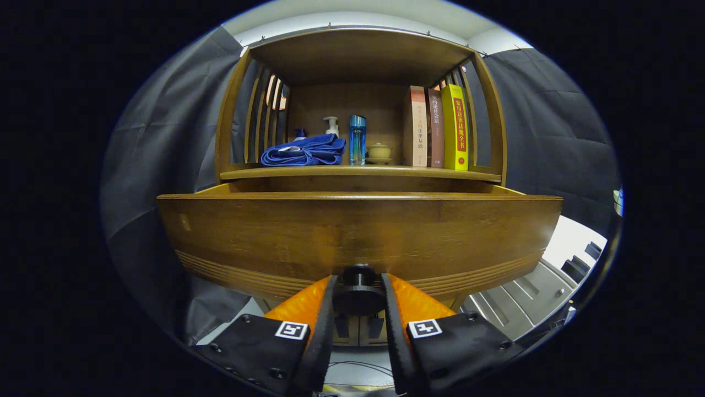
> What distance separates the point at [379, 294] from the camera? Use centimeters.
About 11.0 centimeters from the camera.
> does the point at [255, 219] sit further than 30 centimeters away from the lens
no
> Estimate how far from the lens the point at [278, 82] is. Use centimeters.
44.0 centimeters or so.
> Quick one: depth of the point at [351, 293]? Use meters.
Maybe 0.111 meters.
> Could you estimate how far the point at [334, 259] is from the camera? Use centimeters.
That's 14.4 centimeters.
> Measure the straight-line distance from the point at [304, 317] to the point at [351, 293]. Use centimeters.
Around 4.1 centimeters.
